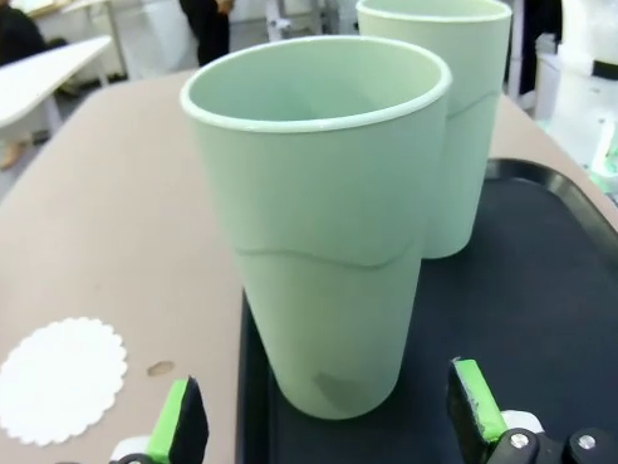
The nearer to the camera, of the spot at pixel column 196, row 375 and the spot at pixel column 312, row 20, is the spot at pixel column 196, row 375.
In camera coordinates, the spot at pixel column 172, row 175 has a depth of 0.430 m.
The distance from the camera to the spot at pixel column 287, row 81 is 0.179 m.
